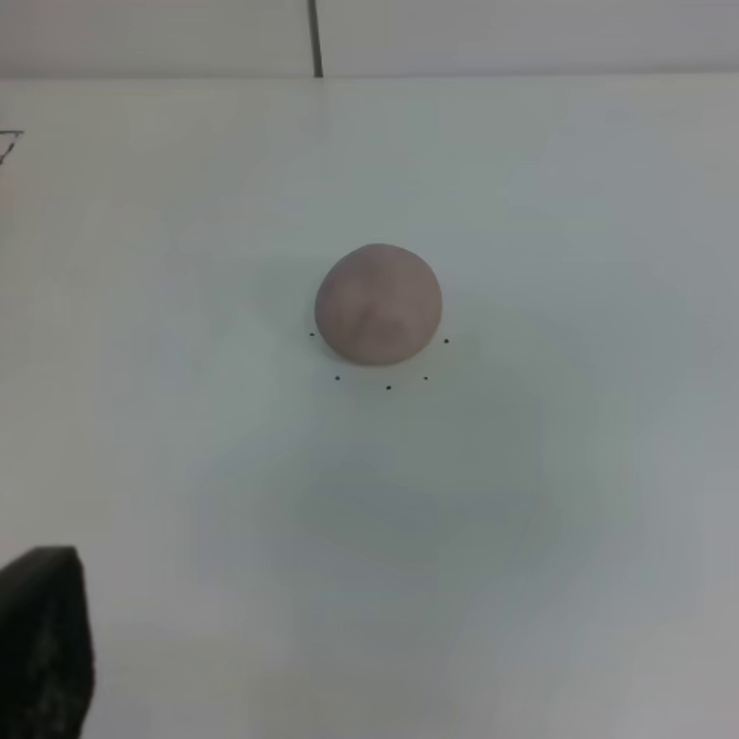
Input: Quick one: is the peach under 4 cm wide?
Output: No
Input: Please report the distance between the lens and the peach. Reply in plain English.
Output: Approximately 47.0 cm.
